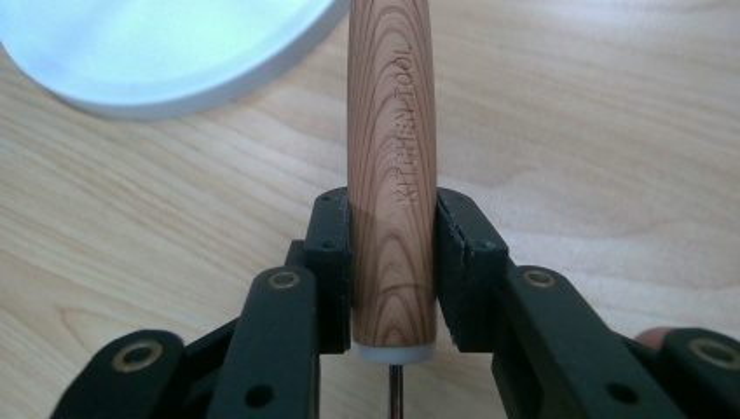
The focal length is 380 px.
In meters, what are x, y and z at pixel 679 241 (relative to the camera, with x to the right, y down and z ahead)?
(0.110, 0.011, 0.133)

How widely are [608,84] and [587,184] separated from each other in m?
0.04

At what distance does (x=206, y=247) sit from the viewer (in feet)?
0.51

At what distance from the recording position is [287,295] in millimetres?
67

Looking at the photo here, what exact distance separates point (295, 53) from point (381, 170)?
0.11 m

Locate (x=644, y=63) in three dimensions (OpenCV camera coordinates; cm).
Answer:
(11.1, -5.9, 15.2)

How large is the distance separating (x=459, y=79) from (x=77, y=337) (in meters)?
0.19

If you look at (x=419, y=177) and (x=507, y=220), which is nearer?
(x=419, y=177)

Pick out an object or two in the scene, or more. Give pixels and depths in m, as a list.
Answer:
- white utensil stand [157,53]: 0.175 m

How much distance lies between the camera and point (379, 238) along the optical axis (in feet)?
0.29

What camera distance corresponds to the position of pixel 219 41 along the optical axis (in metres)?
0.17

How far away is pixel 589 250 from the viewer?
0.447 ft

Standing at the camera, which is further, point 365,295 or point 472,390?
point 472,390

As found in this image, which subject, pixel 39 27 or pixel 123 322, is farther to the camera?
pixel 39 27

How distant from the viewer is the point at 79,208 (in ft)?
0.56

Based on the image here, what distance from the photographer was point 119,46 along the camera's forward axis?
0.588 ft

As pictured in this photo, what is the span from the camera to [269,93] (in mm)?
172

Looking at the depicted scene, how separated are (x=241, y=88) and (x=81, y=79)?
0.08m
